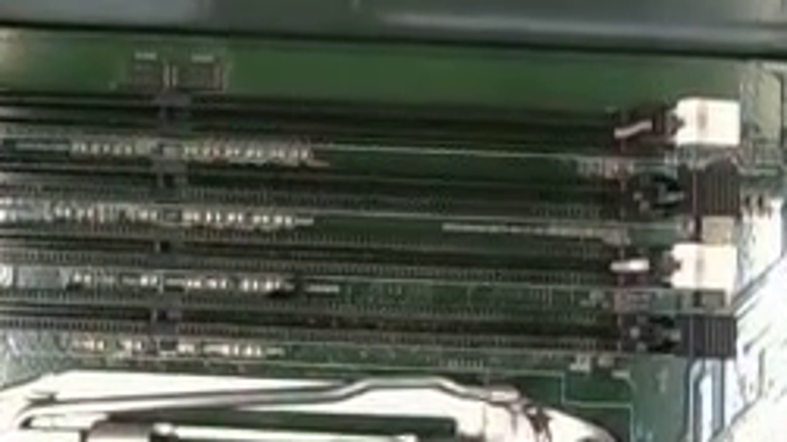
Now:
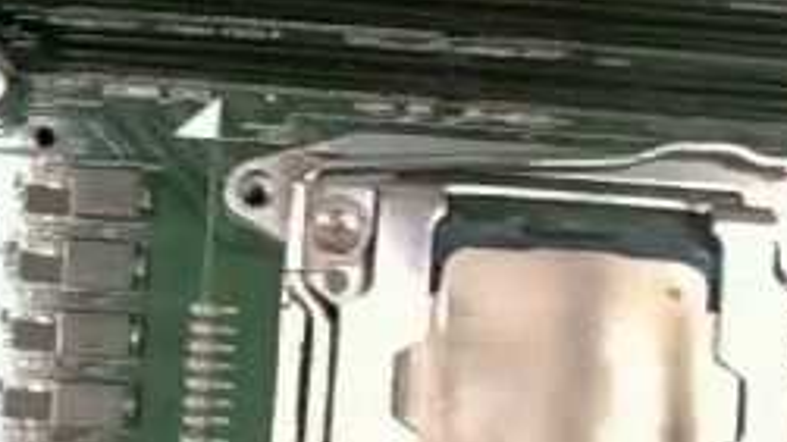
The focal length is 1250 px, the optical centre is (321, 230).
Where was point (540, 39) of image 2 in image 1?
[252, 270]
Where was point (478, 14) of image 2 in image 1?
[189, 248]
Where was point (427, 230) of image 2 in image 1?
out of view
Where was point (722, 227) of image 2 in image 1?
out of view
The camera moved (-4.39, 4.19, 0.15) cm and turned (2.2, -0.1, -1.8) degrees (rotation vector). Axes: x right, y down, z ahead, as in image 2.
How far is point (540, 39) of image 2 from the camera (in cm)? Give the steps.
Same point in image 1: (252, 270)
Lens distortion: small
Without the rotation = (252, 270) rotated by (-2.2, 0.1, 1.8) degrees = (252, 316)
Disparity in x = 252 - 540 = -288 px
Pixels from centre = 252 - 321 = -69 px
Depth = (focal length * move right - pixels from centre * move ahead) / disparity = (1250 * (-4.39) - (-69) * 0.15) / (-288) = (-5487.5 - (-10.35)) / (-288) = -5477.15 / (-288) = 19.0 cm
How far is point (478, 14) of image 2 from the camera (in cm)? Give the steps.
Same point in image 1: (189, 248)
Lens distortion: small
Without the rotation = (189, 248) rotated by (-2.2, 0.1, 1.8) degrees = (190, 292)
Disparity in x = 190 - 478 = -288 px
Pixels from centre = 190 - 321 = -131 px
Depth = (focal length * move right - pixels from centre * move ahead) / disparity = (1250 * (-4.39) - (-131) * 0.15) / (-288) = (-5487.5 - (-19.65)) / (-288) = -5467.85 / (-288) = 19.0 cm
